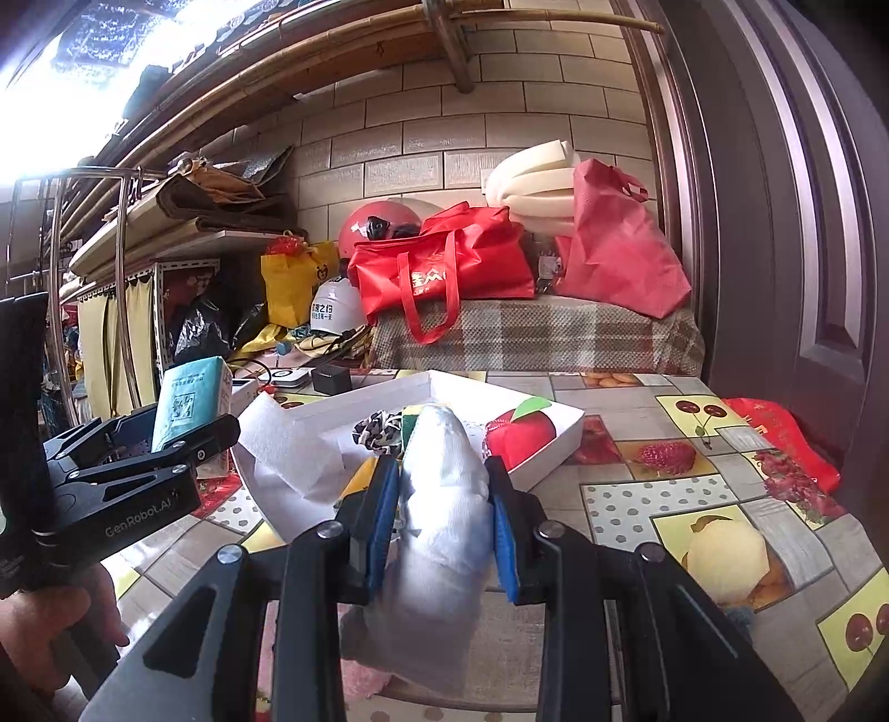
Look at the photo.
Query: Before I do anything, I need to know how wide the red plush apple is. [millimeters] Just the number.
Result: 60
